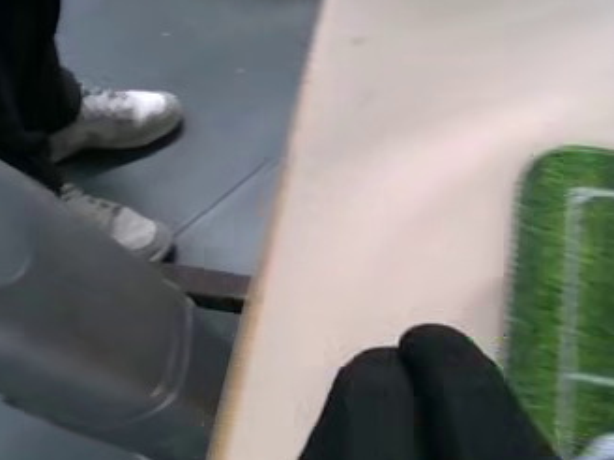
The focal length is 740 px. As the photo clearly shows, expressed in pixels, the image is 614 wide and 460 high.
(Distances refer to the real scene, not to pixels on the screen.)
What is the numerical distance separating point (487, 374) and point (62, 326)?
1.097 ft

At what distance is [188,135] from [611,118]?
0.969m

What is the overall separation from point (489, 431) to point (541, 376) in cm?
8.1

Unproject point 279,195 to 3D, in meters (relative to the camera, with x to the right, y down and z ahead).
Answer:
(-0.006, -0.007, 0.165)

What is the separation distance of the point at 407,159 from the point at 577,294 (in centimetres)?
5.3

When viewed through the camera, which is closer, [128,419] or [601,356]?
[601,356]

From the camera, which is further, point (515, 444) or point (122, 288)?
point (122, 288)

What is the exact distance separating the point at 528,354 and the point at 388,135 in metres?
0.067

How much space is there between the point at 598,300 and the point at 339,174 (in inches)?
2.56

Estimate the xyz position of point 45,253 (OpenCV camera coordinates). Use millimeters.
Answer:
(-125, 12, 367)

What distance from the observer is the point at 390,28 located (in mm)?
208

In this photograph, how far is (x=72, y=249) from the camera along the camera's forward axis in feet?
1.257

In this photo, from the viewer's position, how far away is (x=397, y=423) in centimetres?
7.3

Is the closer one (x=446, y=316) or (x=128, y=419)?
(x=446, y=316)

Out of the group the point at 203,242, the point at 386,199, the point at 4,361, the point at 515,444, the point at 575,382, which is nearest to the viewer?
the point at 515,444

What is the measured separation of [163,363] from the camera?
43.9 cm

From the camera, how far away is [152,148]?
3.625 feet

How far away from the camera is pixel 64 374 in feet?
1.281

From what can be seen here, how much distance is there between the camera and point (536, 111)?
18.6 cm

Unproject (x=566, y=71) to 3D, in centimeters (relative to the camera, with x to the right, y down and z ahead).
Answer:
(6.8, -4.1, 19.3)

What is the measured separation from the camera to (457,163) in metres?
0.179

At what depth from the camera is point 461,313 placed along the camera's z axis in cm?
15.5

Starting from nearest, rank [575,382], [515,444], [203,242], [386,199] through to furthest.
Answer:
[515,444] → [575,382] → [386,199] → [203,242]
